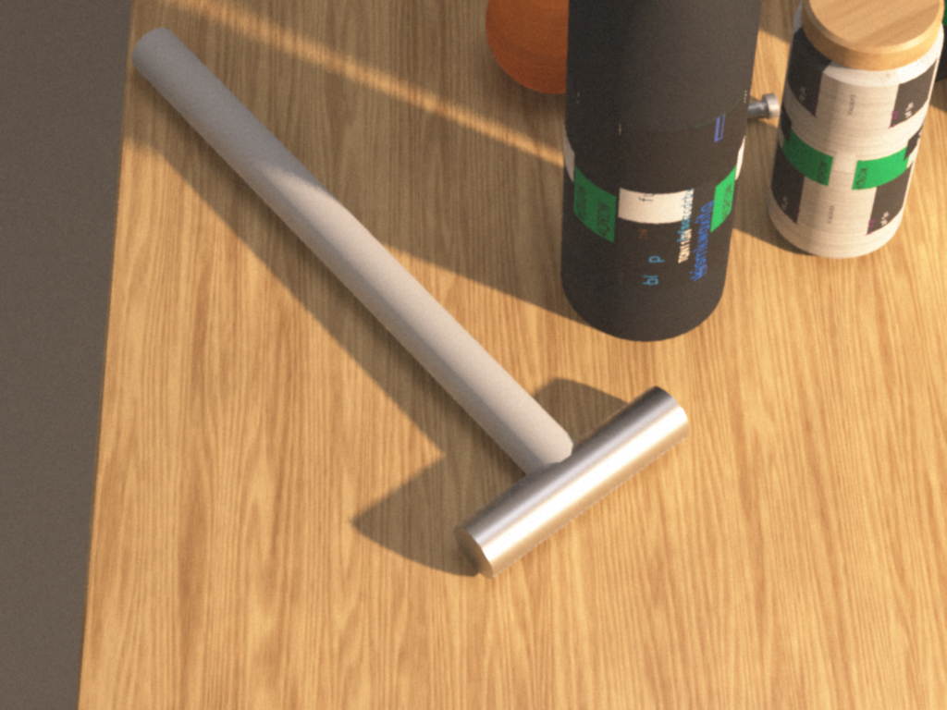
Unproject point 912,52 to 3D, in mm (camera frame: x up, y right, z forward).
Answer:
(125, 181, 940)

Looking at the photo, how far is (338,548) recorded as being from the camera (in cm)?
97.7

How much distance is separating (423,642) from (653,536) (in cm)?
11.0

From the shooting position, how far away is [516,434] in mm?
980

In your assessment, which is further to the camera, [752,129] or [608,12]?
[752,129]

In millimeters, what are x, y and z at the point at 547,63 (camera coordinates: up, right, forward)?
(137, 35, 1074)

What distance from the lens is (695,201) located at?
952mm

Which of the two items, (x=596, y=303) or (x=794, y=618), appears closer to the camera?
(x=794, y=618)

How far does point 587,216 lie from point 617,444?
0.321ft

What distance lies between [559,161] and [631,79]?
0.207m

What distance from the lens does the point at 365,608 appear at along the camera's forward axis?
96.1cm

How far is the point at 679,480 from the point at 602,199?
0.426 ft

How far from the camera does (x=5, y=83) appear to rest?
2225 millimetres

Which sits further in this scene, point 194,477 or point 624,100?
point 194,477

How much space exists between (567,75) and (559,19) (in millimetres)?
139

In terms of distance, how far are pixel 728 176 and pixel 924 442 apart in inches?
6.01

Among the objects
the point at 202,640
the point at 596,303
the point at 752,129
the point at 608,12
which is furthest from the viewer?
the point at 752,129

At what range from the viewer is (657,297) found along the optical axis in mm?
1004

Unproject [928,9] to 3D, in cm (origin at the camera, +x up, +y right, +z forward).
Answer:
(14.3, 18.8, 94.6)

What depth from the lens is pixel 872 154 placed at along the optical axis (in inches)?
38.88

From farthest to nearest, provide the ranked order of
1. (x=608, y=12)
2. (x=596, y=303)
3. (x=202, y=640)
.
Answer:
(x=596, y=303) → (x=202, y=640) → (x=608, y=12)

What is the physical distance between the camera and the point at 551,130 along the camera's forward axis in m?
1.102

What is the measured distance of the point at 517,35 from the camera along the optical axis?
1.072m
